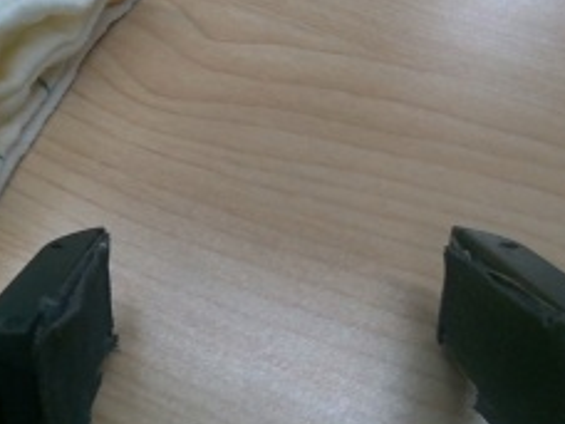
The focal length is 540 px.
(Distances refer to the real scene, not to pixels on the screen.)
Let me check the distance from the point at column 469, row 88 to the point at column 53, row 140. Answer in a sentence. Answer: The point at column 53, row 140 lies at a distance from the point at column 469, row 88 of about 10.7 centimeters.
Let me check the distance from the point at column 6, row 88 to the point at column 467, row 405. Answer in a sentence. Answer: The point at column 467, row 405 lies at a distance from the point at column 6, row 88 of about 12.0 centimeters.
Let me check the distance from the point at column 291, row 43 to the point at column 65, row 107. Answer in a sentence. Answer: The point at column 65, row 107 lies at a distance from the point at column 291, row 43 of about 6.3 centimeters.
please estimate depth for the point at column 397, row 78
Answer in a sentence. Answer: Measured from the camera, the point at column 397, row 78 is 14.8 centimeters away.
